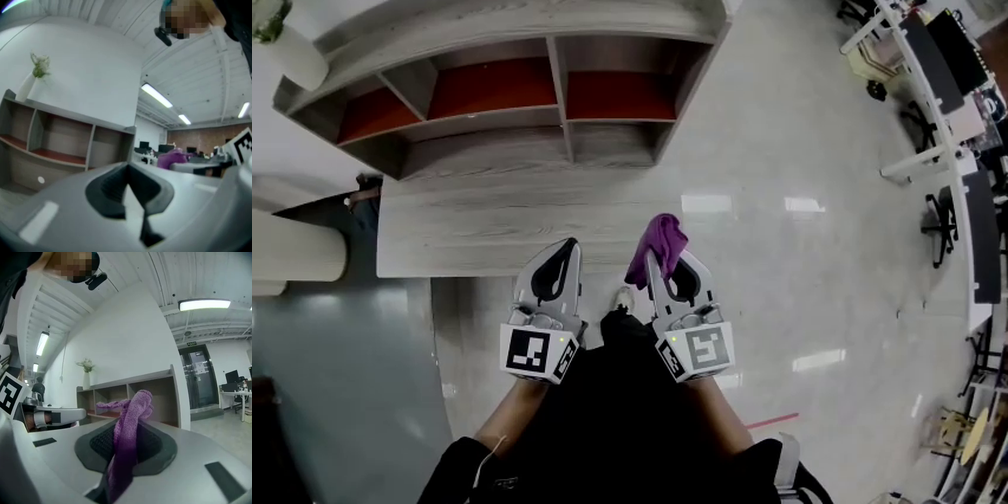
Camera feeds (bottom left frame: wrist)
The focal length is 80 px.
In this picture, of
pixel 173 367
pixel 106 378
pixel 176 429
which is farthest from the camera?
pixel 106 378

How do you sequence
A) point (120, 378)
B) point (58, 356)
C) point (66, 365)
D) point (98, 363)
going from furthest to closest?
point (58, 356), point (66, 365), point (98, 363), point (120, 378)

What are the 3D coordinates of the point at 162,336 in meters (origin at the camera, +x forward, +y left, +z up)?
(0.503, -0.270, 0.308)

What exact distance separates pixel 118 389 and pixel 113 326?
0.68 meters

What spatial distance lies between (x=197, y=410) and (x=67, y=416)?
345.8 cm

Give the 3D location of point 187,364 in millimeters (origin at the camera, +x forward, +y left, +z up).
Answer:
(2522, -2386, 540)

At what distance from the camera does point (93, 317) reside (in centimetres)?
104.4

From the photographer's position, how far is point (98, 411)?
1.863ft

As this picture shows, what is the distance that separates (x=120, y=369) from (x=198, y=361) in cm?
334.2

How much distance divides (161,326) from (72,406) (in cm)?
146.8

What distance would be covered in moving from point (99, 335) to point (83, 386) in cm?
64.0

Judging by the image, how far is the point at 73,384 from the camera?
1.02m

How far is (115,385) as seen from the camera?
49.2 centimetres

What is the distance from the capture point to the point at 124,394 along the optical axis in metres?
0.59

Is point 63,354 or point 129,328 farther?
point 63,354

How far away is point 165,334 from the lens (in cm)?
49.3

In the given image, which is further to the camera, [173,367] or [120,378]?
[120,378]

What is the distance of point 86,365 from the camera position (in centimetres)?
70.4

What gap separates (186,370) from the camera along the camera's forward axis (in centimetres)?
251.6

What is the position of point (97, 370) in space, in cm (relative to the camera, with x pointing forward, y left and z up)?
(78.3, 30.3, 7.8)

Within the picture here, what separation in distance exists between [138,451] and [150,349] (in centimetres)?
57.6

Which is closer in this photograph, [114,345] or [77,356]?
[114,345]

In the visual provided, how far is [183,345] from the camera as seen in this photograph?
7.528ft
